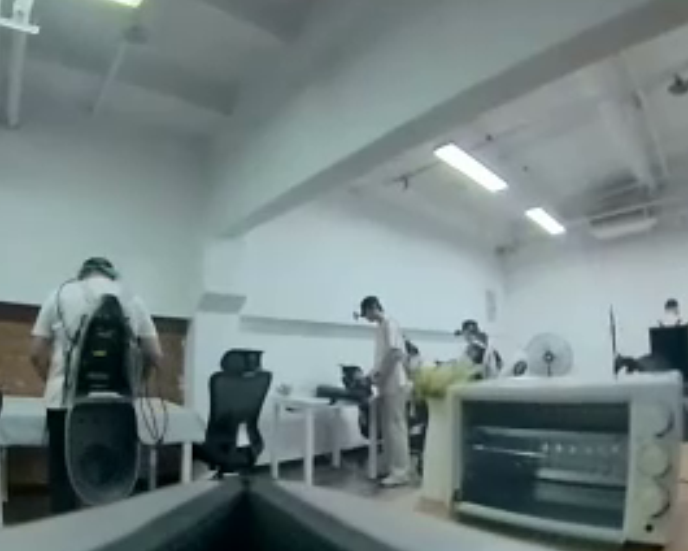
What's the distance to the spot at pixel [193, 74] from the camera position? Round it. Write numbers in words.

two hundred sixty-five centimetres

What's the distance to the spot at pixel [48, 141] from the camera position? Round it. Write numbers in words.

two hundred twenty-four centimetres

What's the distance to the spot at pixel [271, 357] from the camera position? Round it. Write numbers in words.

three hundred thirty-eight centimetres

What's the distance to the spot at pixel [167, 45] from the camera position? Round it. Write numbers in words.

two hundred thirty-three centimetres

